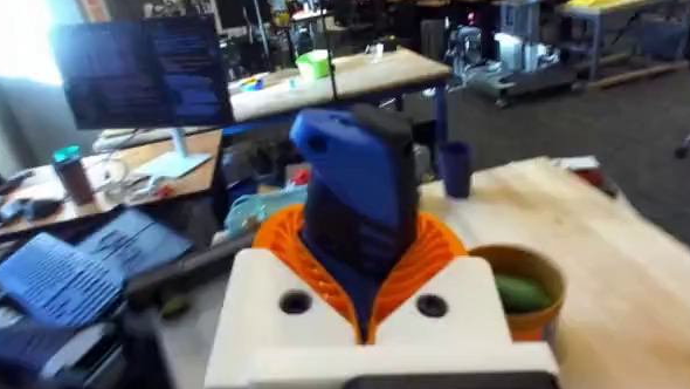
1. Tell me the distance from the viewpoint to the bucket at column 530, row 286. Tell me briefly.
It's 53.5 cm away.
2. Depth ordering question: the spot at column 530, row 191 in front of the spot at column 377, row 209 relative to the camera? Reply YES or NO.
NO.
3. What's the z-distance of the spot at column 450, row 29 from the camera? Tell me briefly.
It's 413.1 cm away.
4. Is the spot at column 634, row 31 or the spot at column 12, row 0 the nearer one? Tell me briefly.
The spot at column 12, row 0 is closest.
